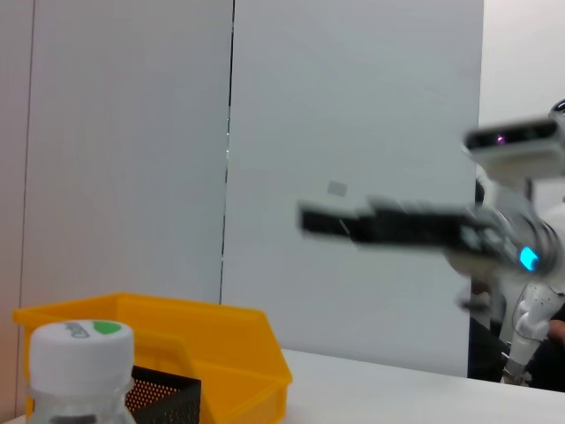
Estimate depth: the bin at pixel (194, 331).
[a] 0.558 metres
[b] 1.407 metres
[c] 0.886 metres
Answer: [a]
What distance is the spot at (448, 73) from the camera at?
[a] 0.809 metres
[b] 1.752 metres
[c] 0.374 metres
Answer: [a]
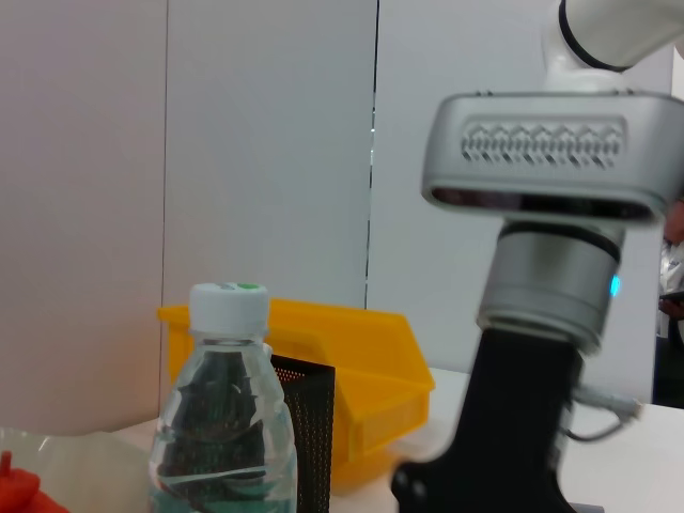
Estimate depth: the bottle at pixel (227, 429).
[a] 0.390 metres
[b] 0.247 metres
[c] 0.157 metres
Answer: [b]
What distance is the spot at (447, 75) from the camera at?
[a] 0.943 metres
[b] 0.468 metres
[c] 0.232 metres
Answer: [a]
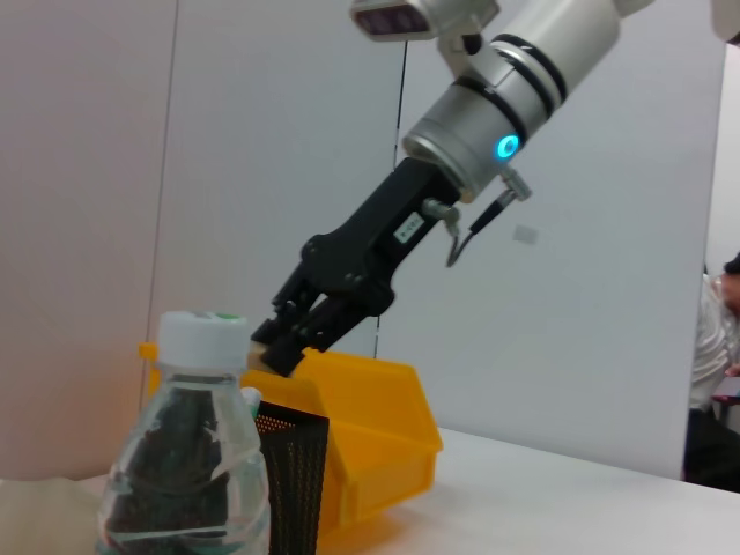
Estimate depth: the yellow bin at pixel (371, 428).
[a] 1.194 metres
[b] 0.609 metres
[c] 2.338 metres
[d] 4.579 metres
Answer: [b]
What distance is the bottle at pixel (191, 461) from the camera at?
[a] 0.235 metres
[b] 0.468 metres
Answer: [a]
